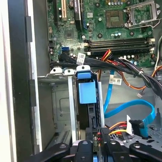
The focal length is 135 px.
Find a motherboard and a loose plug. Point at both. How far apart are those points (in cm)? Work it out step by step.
Motherboard: at (115, 27), depth ≈ 31.4 cm
Loose plug: at (133, 124), depth ≈ 13.0 cm
Gap in the image plane ≈ 17.2 cm
Depth gap = 31.4 - 13.0 = 18.4 cm
Distance = sqrt(gap in the image plane^2 + depth gap^2) = sqrt(17.2^2 + 18.4^2) = 25.2 cm
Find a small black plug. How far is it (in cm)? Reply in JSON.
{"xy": [104, 131], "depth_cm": 14.5}
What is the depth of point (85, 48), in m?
0.307
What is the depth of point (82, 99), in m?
0.168
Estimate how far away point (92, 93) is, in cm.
16.8
